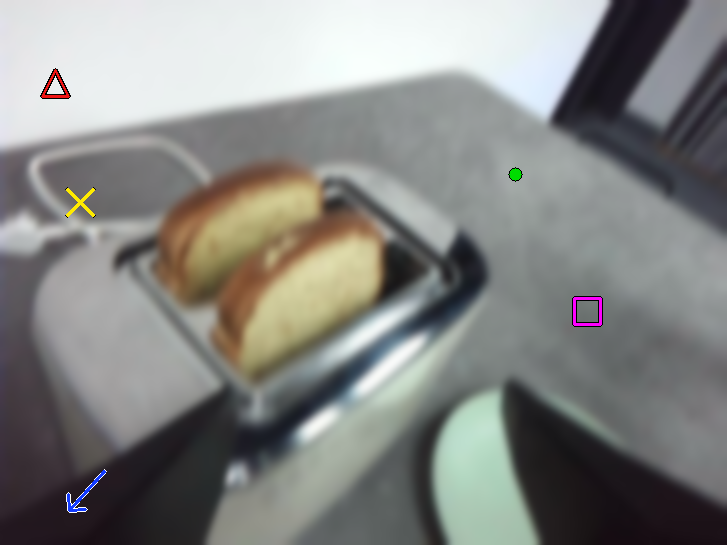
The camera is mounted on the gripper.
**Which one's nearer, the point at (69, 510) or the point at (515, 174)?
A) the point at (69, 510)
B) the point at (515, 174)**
A

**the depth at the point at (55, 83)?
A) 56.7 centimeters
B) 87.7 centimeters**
A

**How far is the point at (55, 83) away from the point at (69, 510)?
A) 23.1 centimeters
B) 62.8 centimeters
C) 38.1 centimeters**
B

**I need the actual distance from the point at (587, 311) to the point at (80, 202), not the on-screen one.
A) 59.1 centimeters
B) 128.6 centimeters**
A

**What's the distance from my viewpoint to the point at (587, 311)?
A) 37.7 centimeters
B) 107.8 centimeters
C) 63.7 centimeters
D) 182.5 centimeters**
C

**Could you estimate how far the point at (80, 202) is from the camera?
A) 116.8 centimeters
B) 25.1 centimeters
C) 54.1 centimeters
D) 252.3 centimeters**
C

